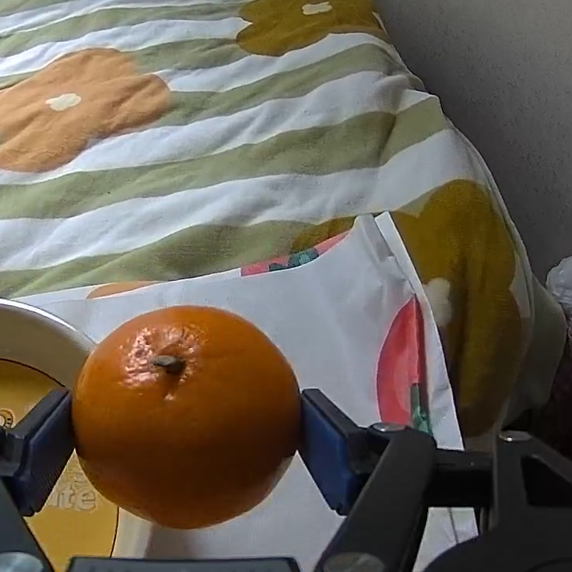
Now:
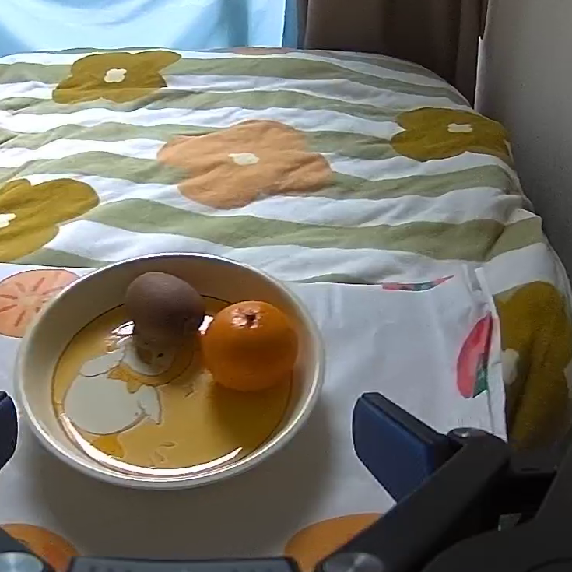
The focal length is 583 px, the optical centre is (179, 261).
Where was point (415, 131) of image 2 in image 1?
[264, 22]
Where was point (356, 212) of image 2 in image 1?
[208, 135]
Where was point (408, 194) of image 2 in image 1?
[269, 99]
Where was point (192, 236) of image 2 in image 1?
[12, 217]
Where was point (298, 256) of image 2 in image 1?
[144, 210]
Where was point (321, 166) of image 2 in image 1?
[156, 88]
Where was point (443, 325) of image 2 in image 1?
[345, 321]
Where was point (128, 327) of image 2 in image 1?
out of view
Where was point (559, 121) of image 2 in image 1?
out of view
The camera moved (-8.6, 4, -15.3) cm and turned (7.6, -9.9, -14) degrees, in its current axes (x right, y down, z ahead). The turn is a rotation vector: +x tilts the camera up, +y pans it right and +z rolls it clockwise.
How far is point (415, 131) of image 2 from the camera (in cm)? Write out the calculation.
Same point in image 1: (264, 22)
Lens distortion: too large to triangulate
Depth ≈ 99.8 cm
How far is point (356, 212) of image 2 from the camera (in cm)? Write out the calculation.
Same point in image 1: (208, 135)
Lens distortion: too large to triangulate
Depth ≈ 83.4 cm
